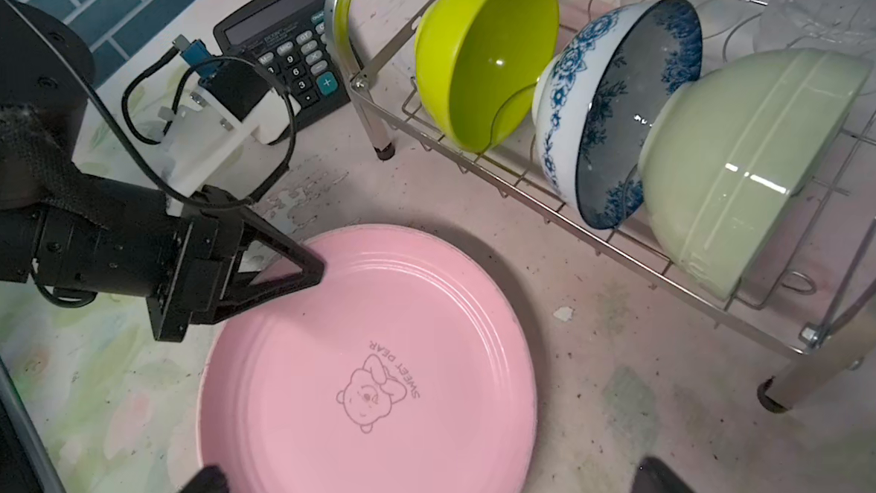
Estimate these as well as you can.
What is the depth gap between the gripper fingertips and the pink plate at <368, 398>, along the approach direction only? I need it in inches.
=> 7in
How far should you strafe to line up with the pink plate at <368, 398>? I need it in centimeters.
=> 3cm to the left
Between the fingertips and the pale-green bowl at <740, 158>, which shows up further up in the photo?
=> the pale-green bowl at <740, 158>
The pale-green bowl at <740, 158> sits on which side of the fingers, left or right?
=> right
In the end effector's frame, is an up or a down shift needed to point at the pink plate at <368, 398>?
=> down
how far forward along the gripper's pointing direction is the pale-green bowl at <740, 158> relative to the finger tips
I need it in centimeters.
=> 13cm
